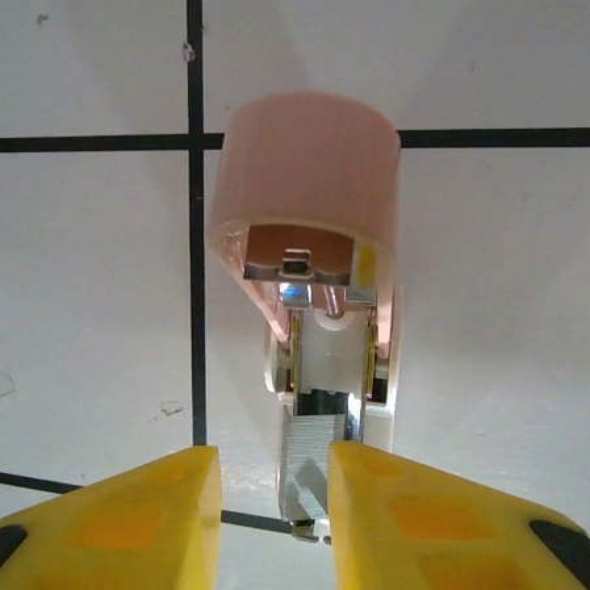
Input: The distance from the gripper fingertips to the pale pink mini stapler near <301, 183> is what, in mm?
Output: The gap is 60 mm.
